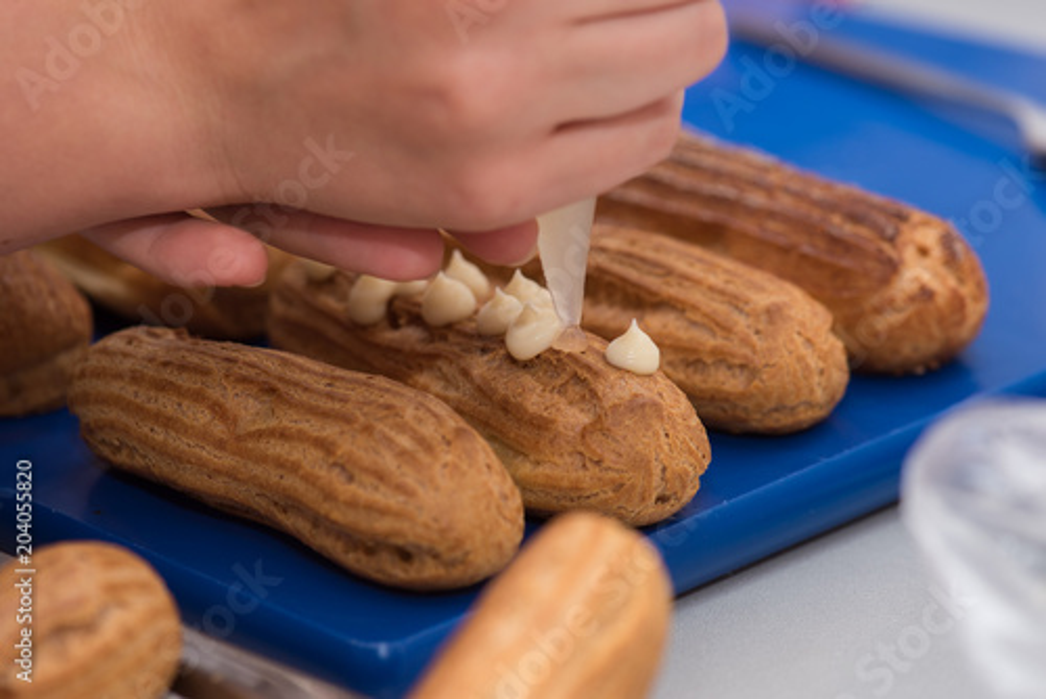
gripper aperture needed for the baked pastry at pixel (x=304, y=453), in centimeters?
about 4.2 cm

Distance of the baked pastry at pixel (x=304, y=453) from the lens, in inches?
about 22.1 in

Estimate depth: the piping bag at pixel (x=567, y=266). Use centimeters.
about 56.4 cm

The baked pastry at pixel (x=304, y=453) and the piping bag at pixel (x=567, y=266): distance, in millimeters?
about 80 mm

